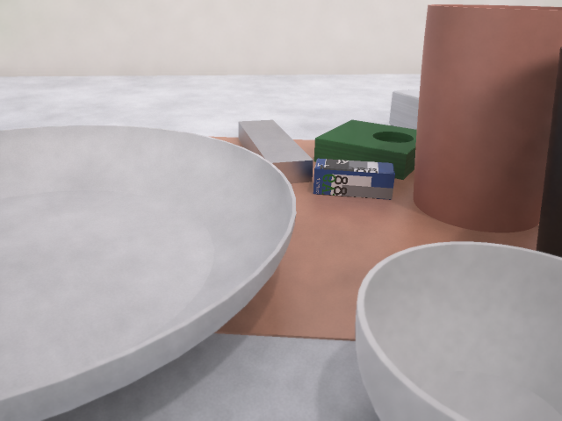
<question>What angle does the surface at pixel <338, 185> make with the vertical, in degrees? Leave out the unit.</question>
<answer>0</answer>
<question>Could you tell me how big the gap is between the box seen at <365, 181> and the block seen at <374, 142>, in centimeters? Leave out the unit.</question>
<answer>2.2</answer>
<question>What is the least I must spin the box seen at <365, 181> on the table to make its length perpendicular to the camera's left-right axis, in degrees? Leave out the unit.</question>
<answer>82</answer>
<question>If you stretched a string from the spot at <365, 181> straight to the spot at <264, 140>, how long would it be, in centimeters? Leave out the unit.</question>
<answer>10.1</answer>
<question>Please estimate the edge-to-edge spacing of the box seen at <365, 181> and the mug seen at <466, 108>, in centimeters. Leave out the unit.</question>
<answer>1.2</answer>
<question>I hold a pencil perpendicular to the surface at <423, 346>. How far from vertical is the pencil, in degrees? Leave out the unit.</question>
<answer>49</answer>
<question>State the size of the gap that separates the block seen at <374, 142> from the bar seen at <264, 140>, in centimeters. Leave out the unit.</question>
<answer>1.5</answer>
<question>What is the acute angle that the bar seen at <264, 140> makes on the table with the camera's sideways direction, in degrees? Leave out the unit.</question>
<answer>75</answer>
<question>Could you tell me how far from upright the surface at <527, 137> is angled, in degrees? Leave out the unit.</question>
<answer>4</answer>
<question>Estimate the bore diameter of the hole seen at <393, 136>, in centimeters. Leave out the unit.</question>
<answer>3.2</answer>
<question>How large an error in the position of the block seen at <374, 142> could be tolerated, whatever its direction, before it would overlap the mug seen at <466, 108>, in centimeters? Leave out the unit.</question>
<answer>1.6</answer>
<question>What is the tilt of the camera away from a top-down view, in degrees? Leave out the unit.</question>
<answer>65</answer>
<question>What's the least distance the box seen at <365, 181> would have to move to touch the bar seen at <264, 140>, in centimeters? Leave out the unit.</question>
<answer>0.4</answer>
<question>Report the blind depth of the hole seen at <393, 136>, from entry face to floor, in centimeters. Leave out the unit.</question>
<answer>0.8</answer>
